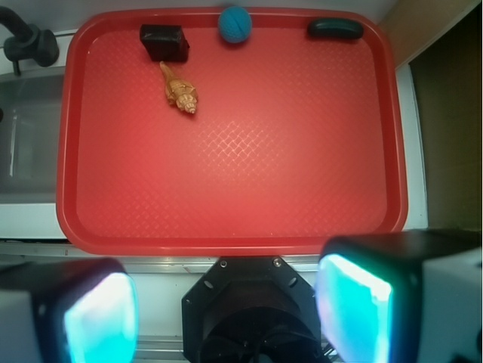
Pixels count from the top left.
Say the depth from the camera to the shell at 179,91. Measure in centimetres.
Around 29.8 centimetres.
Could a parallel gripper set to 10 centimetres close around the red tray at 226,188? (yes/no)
No.
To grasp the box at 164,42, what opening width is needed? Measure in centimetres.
Around 5.6 centimetres.
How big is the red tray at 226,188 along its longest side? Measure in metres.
Around 0.422 metres.
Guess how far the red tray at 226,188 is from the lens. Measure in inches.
Around 11.9 inches.
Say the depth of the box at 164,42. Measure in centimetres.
Around 28.5 centimetres.
